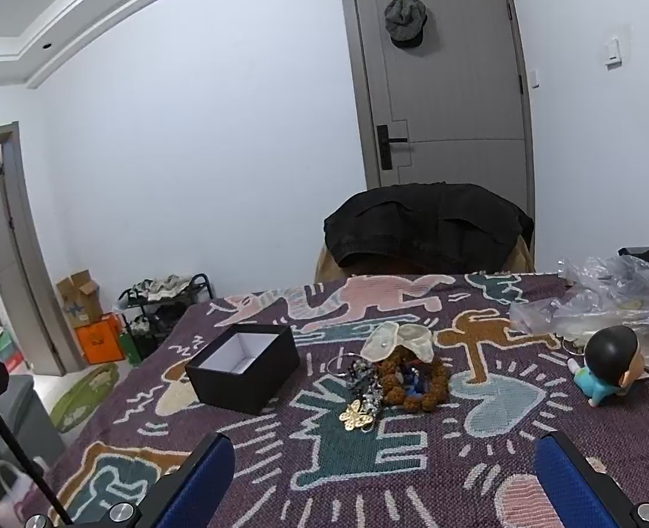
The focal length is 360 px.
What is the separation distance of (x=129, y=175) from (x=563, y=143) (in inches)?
93.35

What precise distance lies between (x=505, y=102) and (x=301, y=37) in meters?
1.10

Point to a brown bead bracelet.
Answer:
(417, 383)

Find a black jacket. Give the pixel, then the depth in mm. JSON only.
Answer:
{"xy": [427, 231], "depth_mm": 825}

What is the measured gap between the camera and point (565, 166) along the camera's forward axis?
126.4 centimetres

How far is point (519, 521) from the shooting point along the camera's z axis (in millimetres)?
190

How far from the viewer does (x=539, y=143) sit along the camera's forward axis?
1501mm

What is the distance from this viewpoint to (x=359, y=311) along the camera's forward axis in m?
0.61

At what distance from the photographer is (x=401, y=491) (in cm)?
25.2

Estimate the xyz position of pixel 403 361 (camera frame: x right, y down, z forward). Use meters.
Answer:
(0.088, 0.109, 0.388)

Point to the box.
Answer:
(242, 367)

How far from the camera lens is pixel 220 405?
422mm

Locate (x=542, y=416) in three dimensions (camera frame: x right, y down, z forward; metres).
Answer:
(0.218, 0.148, 0.288)

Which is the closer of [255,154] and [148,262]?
[255,154]

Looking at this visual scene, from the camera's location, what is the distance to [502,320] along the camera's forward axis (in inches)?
19.01

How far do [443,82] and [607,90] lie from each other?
900 mm

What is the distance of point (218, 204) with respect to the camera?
6.590 feet

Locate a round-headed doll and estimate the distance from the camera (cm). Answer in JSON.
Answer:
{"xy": [608, 363], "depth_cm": 25.3}

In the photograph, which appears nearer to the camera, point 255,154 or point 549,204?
point 549,204

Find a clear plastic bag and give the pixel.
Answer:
(611, 299)

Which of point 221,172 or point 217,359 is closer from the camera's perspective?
point 217,359

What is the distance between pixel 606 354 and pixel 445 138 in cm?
164.7
